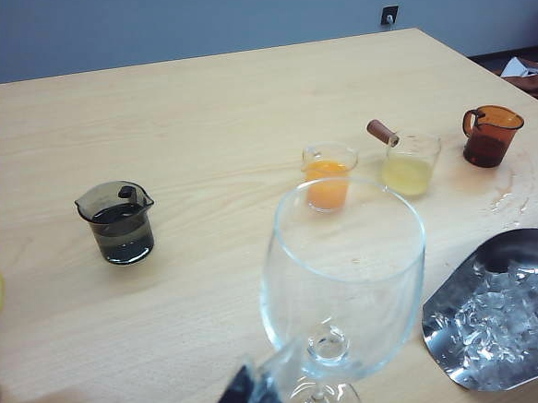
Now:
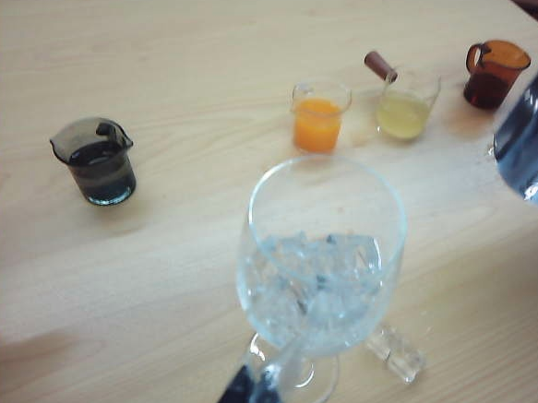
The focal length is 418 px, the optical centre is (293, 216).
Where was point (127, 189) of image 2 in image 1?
[145, 249]
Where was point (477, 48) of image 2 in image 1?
[472, 113]
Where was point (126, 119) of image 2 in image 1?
[146, 185]
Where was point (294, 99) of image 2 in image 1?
[304, 160]
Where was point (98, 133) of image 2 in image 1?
[120, 196]
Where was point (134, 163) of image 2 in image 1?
[152, 224]
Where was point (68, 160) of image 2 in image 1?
[91, 219]
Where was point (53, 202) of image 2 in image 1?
[73, 262]
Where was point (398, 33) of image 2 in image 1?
[396, 106]
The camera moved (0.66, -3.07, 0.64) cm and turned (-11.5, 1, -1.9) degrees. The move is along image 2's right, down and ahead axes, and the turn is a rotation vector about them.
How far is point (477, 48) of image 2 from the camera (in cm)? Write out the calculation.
In image 1: (472, 113)
Lens distortion: small
With the camera's turn undone = (472, 113) rotated by (11.5, -1, 1.9) degrees = (481, 26)
Shift in y = 26 − 48 = -22 px
Pixels from centre = 26 − 216 = -190 px
Depth = (focal length × move down − pixels from centre × move ahead) ÷ shift = (418 × (-3.07) − (-190) × 0.64) ÷ (-22) = (-1283.26 − (-121.6)) ÷ (-22) = -1161.66 ÷ (-22) = 52.8 cm
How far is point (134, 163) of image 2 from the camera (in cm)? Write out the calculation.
In image 1: (152, 224)
Lens distortion: small
With the camera's turn undone = (152, 224) rotated by (11.5, -1, 1.9) degrees = (142, 134)
Shift in y = 134 − 163 = -29 px
Pixels from centre = 134 − 216 = -82 px
Depth = (focal length × move down − pixels from centre × move ahead) ÷ shift = (418 × (-3.07) − (-82) × 0.64) ÷ (-29) = (-1283.26 − (-52.48)) ÷ (-29) = -1230.78 ÷ (-29) = 42.4 cm
